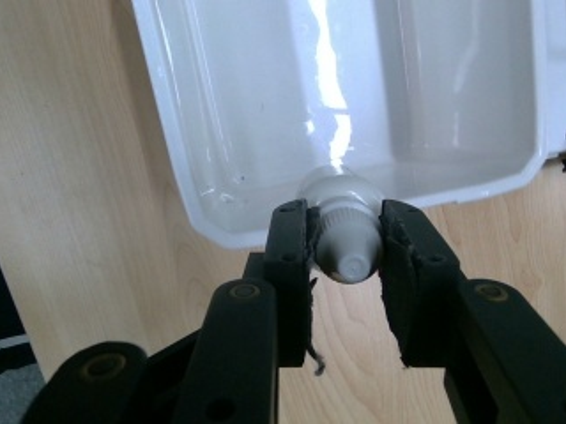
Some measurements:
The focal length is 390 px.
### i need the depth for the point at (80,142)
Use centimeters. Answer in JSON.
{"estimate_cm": 27.8}

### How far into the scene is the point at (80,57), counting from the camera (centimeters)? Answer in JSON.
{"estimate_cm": 26.8}

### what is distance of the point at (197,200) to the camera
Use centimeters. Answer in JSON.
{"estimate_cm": 16.6}

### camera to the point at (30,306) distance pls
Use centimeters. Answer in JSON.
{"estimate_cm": 29.5}

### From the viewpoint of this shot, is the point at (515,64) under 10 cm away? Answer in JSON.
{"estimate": false}

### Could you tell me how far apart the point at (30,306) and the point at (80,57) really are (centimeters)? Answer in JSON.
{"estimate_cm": 18.2}

